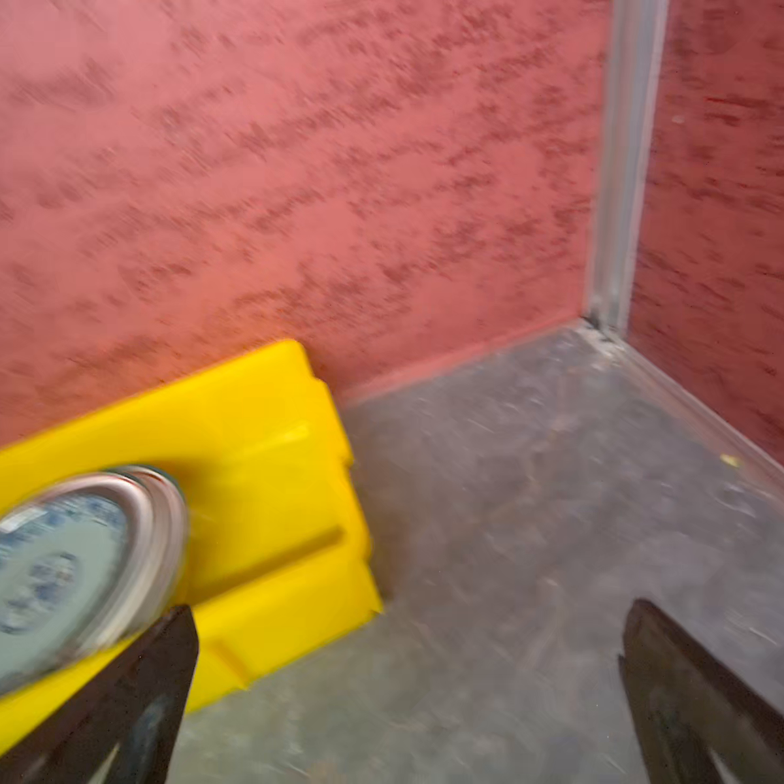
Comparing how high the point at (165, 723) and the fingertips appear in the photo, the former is lower.
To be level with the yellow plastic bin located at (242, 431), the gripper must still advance 12.6 inches.
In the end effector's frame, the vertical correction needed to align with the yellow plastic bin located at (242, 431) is 6.1 inches down.
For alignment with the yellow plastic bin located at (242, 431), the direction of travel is left.
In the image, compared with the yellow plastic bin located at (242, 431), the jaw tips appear lower.
